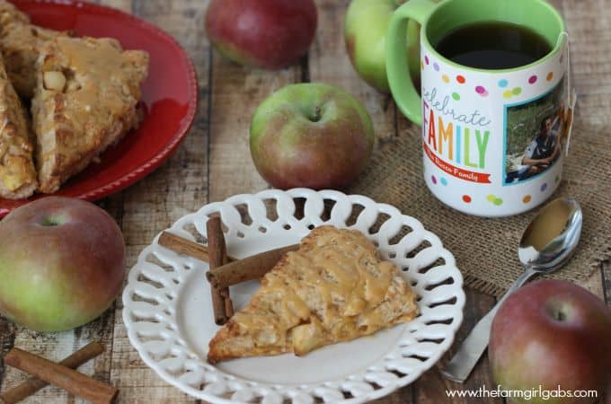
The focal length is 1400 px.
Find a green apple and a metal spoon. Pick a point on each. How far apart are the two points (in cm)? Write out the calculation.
Green apple: pixel (311, 137), depth ≈ 84.1 cm
Metal spoon: pixel (535, 260), depth ≈ 79.9 cm
Gap across the image ≈ 14.6 cm
Depth gap = 84.1 − 79.9 = 4.2 cm
Total distance = √(gap across the image² + depth gap²) = √(14.6² + 4.2²) = 15.2 cm
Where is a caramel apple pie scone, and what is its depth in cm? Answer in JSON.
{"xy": [317, 300], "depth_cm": 74.5}
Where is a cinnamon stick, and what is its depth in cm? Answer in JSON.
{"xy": [230, 267], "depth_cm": 77.7}
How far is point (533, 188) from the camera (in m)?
0.826
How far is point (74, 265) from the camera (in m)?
0.757
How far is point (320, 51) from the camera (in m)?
1.003
